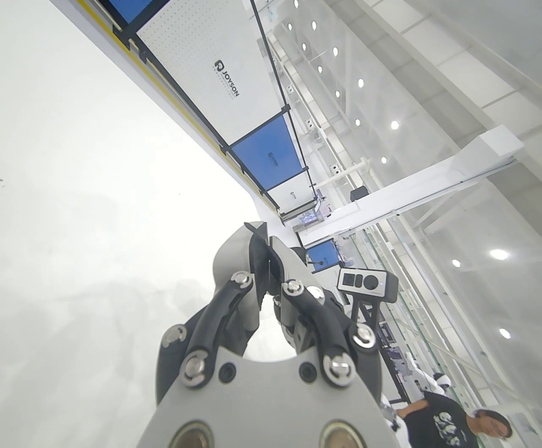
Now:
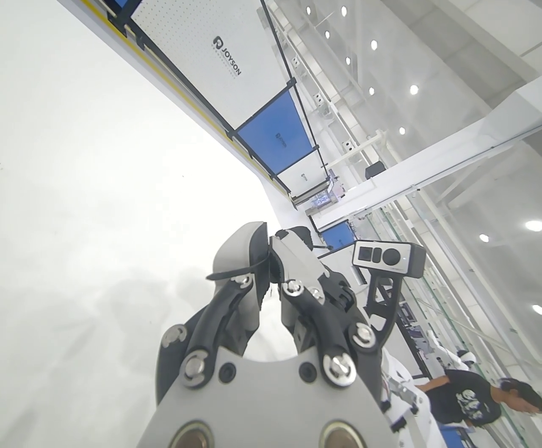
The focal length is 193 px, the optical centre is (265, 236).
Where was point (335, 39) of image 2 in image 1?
[327, 74]
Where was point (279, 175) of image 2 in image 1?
[269, 192]
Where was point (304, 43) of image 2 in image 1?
[298, 73]
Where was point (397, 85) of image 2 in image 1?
[380, 119]
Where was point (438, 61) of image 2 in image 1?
[418, 101]
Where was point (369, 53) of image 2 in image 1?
[356, 89]
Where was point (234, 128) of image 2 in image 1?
[229, 144]
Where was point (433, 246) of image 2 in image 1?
[411, 268]
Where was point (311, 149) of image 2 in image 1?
[300, 169]
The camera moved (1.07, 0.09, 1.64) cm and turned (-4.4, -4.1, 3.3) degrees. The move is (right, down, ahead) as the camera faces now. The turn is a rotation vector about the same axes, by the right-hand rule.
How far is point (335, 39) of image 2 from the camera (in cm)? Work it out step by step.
Match in image 1: (327, 74)
Lens distortion: too large to triangulate
Depth by eye ≈ 420.1 cm
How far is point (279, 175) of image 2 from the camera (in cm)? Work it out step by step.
Match in image 1: (269, 192)
Lens distortion: small
Corrected for the turn = (269, 192) rotated by (4.4, 4.1, -3.3) degrees = (280, 175)
Disparity in x = 280 - 279 = 1 px, too small to triangulate
Depth by eye ≈ 345.8 cm
